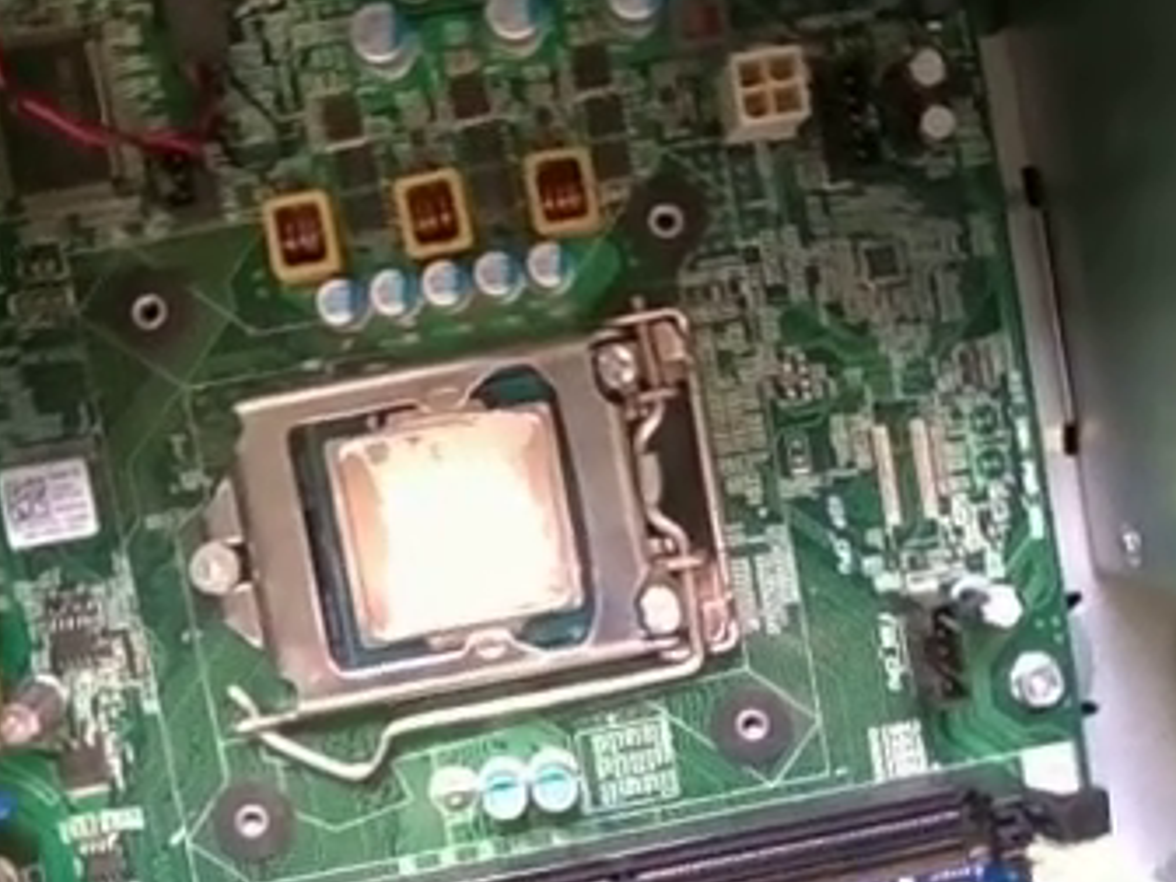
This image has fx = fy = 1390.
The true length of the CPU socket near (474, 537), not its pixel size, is 7.3 cm.
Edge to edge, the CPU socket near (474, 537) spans 5.0 cm.
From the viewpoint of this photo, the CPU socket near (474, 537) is 19.6 cm away.
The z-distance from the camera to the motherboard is 19.7 cm.
